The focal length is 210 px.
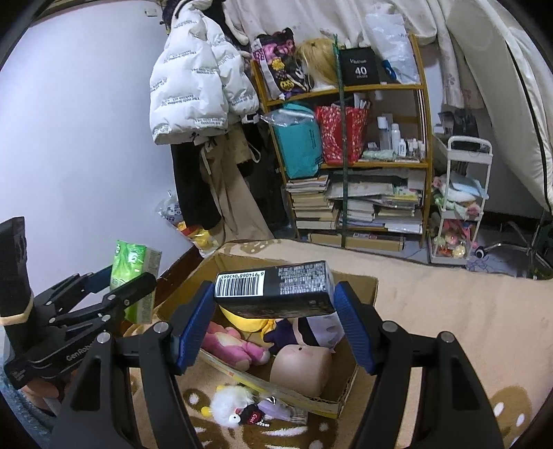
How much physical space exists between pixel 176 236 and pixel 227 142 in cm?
63.4

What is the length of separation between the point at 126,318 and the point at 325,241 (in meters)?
1.022

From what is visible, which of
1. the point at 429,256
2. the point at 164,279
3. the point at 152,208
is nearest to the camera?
the point at 429,256

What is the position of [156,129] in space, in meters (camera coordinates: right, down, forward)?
(-0.401, -0.336, 0.583)

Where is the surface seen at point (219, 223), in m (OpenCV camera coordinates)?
(-0.289, -0.027, 1.086)

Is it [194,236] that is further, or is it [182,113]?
[194,236]

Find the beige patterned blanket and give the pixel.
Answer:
(449,328)

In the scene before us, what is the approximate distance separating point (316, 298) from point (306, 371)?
13.0 cm

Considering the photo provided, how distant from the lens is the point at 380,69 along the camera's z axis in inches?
23.53

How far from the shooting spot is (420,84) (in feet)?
1.674

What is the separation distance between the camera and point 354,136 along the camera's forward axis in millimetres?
762

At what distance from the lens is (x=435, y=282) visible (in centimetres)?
28.9

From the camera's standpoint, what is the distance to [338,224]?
101.5cm

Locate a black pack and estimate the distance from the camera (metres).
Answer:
(276, 293), 0.099 metres

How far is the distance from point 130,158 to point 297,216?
37.54 inches

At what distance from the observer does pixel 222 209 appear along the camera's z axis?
1.068 meters

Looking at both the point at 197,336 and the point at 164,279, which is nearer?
the point at 197,336

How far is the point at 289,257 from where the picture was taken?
46.1 cm

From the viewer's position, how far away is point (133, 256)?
0.528 ft

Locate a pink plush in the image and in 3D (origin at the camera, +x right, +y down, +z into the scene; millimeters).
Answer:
[235,346], at (-51, 151, 241)
